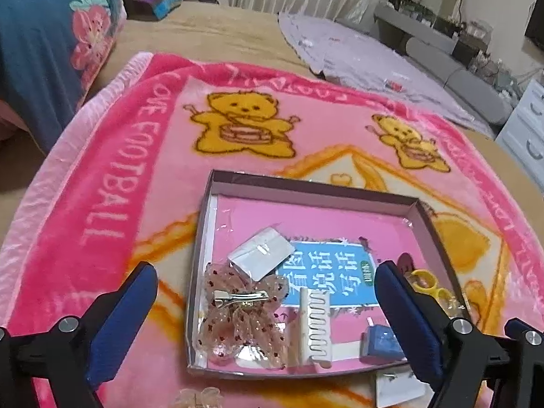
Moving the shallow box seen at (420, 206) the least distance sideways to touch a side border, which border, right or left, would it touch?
right
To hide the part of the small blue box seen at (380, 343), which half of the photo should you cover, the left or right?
right
